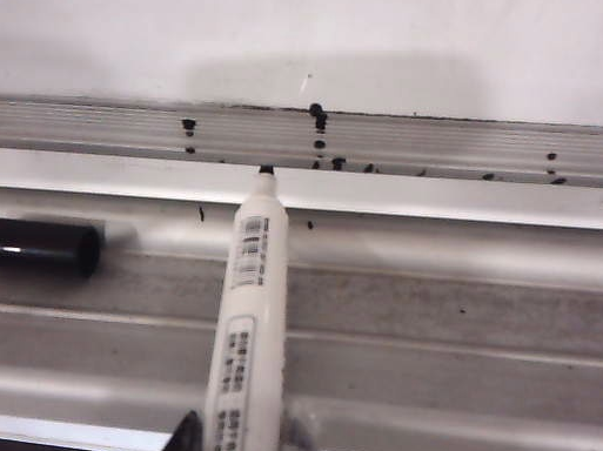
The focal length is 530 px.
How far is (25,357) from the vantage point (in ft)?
0.415

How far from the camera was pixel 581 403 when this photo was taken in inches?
4.84

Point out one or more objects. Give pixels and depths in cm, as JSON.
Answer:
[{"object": "loose black cap", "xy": [34, 247], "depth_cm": 14.7}]

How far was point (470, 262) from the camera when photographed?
0.155 m

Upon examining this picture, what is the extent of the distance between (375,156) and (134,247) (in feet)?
0.244

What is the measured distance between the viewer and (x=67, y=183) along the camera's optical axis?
16.6 cm

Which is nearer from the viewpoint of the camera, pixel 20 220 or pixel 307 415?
pixel 307 415

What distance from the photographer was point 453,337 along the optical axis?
0.449 ft

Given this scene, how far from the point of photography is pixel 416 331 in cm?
13.8

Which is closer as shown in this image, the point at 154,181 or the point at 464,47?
the point at 464,47

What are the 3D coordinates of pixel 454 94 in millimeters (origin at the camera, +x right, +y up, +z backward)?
(39, 34, -140)

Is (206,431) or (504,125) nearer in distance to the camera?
(206,431)

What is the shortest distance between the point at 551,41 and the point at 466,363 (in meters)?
0.079

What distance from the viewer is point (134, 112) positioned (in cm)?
15.0

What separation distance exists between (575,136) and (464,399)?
75 mm

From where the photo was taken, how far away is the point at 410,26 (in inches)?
5.07

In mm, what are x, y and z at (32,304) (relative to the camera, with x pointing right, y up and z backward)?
(-71, -21, -141)
